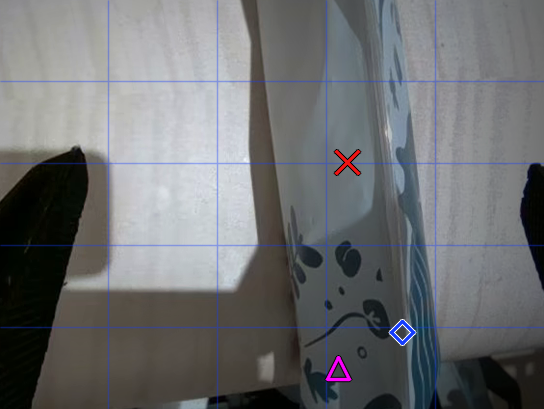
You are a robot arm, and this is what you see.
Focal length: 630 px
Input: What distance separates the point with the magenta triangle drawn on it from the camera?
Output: Approximately 0.204 meters
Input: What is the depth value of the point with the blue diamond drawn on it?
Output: Approximately 0.177 meters
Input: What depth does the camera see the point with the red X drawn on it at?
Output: Approximately 0.183 meters
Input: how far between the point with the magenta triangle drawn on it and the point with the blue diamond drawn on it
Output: Approximately 0.035 meters
